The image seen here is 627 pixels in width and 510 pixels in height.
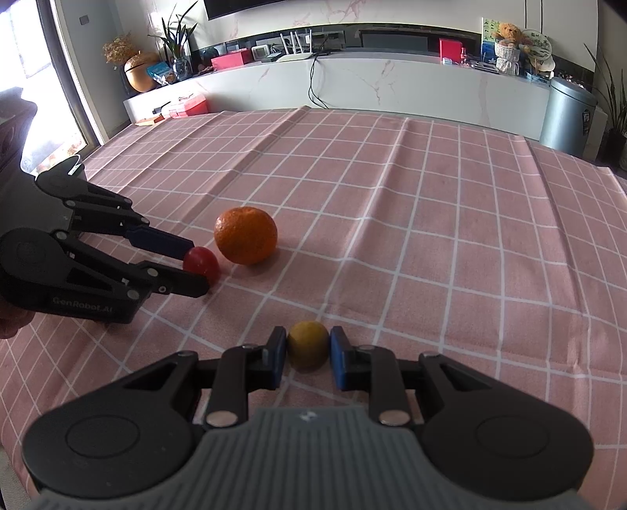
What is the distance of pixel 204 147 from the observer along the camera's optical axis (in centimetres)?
39.4

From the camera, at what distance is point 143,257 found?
0.811 ft

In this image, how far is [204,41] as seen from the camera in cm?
157.0

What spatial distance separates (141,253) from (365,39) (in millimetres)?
1758

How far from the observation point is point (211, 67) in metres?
1.68

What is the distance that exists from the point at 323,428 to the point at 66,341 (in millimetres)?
269

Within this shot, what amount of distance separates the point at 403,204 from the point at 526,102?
4.739ft

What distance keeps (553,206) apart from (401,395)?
0.28 metres

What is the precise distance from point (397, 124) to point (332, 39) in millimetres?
1488

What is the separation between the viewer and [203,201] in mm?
286

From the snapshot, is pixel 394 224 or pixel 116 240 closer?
pixel 394 224

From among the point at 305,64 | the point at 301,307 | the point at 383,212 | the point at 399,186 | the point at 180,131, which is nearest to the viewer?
the point at 301,307

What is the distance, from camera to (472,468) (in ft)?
0.12

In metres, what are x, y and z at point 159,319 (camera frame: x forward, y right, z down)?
(0.197, -0.112, 0.041)

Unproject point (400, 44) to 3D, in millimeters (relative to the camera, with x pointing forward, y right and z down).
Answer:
(1285, 518, -1261)

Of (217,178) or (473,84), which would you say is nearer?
(217,178)

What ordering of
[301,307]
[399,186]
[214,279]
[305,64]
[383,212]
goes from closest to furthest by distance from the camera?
[301,307]
[214,279]
[383,212]
[399,186]
[305,64]

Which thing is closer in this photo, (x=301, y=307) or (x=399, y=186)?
(x=301, y=307)

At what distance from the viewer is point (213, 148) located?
38.3cm

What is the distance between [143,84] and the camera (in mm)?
1702

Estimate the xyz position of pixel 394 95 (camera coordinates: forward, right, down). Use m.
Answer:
(1.300, 0.434, -0.872)

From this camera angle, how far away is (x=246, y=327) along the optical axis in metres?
0.18

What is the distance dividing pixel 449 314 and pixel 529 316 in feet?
0.20
